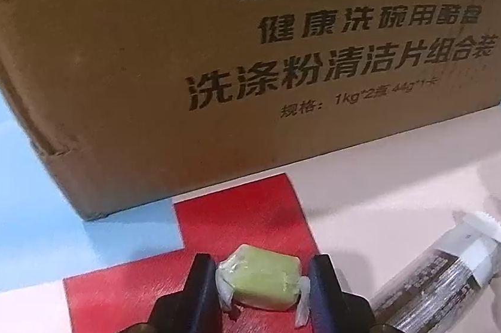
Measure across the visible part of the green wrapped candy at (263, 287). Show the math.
Physical size ≈ 2.0 cm
Endpoints: (259, 309), (271, 250)
Size in the image = √((271 − 259)² + (309 − 250)²) = 60 px
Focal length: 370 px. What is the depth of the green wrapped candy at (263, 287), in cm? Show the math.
Depth = focal length × physical size ÷ size in the image = 370 × 2.0 ÷ 60 = 12.3 cm
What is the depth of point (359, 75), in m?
0.122
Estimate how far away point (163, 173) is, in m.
0.128
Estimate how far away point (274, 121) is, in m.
0.127
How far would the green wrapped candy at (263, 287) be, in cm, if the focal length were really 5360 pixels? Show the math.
Depth = focal length × physical size ÷ size in the image = 5360 × 2.0 ÷ 60 = 178.7 cm
